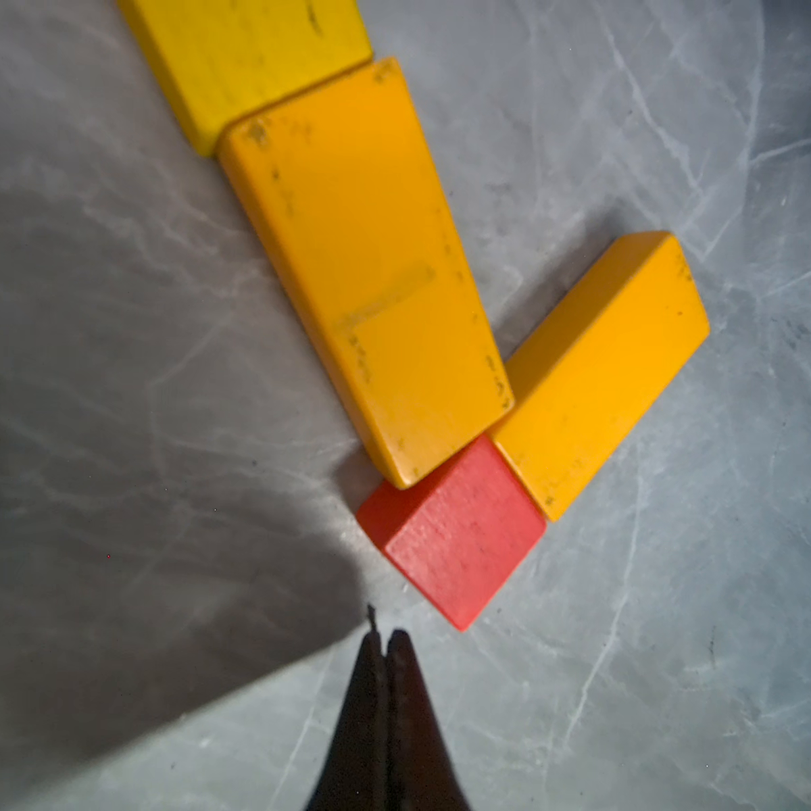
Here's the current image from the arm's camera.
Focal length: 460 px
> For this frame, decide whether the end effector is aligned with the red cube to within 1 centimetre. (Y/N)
N
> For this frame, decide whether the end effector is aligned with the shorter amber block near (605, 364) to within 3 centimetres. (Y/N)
N
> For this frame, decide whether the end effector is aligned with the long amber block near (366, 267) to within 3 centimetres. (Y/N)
N
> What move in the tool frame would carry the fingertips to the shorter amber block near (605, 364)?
The gripper should go 4.8 centimetres to the right, 4.8 centimetres up and 3.2 centimetres forward.
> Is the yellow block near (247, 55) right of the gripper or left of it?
Left.
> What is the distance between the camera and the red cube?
Roughly 9.4 centimetres.
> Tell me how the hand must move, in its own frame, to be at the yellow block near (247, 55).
The fingertips will meet the yellow block near (247, 55) after a gripper-frame move of 2.0 centimetres to the left, 9.9 centimetres up and 1.4 centimetres forward.
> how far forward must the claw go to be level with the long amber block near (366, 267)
The long amber block near (366, 267): 1.4 centimetres.
